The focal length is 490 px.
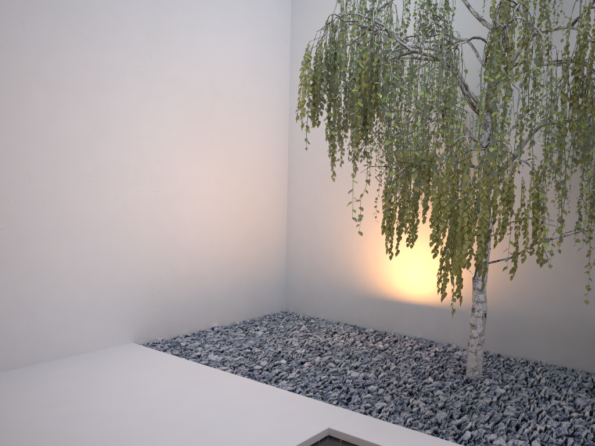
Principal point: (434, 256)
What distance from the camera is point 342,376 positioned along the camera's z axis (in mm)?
3187

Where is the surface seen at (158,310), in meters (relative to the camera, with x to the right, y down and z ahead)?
(-2.13, 0.42, 3.78)

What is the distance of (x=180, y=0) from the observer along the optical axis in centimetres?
368

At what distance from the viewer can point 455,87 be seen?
2269 millimetres

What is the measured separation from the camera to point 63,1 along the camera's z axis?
9.98 feet

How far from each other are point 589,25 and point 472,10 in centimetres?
114

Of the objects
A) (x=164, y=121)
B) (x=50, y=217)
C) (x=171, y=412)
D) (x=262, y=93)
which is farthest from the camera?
(x=262, y=93)

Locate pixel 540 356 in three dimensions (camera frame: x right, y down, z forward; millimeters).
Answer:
(793, 740, 3602)

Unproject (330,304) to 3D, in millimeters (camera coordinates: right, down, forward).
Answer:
(-978, 458, 4602)

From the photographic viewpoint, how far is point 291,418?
8.15ft

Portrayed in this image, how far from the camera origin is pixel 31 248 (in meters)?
3.03

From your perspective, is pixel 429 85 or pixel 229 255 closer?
pixel 429 85

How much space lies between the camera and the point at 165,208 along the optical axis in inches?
147

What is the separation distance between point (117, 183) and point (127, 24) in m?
1.09

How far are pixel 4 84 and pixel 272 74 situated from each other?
6.65 feet

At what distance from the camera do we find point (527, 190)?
3.57m

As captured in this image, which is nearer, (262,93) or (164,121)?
(164,121)

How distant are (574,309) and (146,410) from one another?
2672 millimetres

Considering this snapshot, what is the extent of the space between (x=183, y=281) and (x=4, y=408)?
1559 millimetres

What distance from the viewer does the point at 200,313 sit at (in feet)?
13.4

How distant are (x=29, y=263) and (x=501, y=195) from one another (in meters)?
2.98

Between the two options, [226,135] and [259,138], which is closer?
[226,135]

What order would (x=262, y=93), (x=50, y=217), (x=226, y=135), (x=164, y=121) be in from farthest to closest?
(x=262, y=93) > (x=226, y=135) > (x=164, y=121) > (x=50, y=217)
